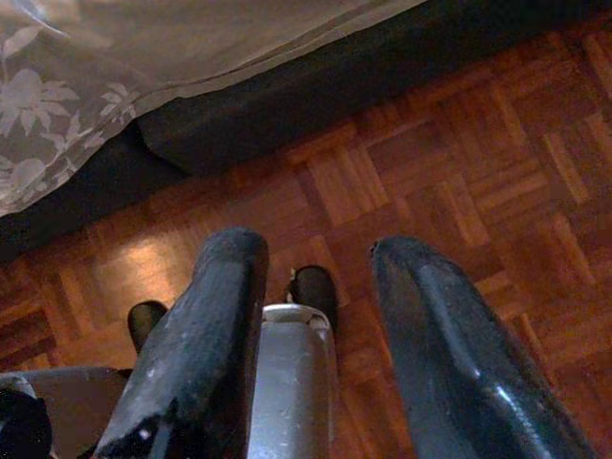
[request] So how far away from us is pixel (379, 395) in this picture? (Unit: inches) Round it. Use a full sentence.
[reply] Along the camera's viewing axis, pixel (379, 395) is 25in out.
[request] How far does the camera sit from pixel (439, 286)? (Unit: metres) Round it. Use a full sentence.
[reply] Pixel (439, 286) is at a depth of 0.07m.
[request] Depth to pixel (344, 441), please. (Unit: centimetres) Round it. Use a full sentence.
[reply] The distance between the lens and pixel (344, 441) is 64cm.
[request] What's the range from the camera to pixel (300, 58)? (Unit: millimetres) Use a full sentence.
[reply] Looking through the camera, pixel (300, 58) is about 412mm away.
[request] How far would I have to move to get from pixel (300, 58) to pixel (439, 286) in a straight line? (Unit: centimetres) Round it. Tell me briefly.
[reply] Straight-line distance, pixel (300, 58) to pixel (439, 286): 39cm.
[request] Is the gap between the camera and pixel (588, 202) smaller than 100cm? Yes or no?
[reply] yes
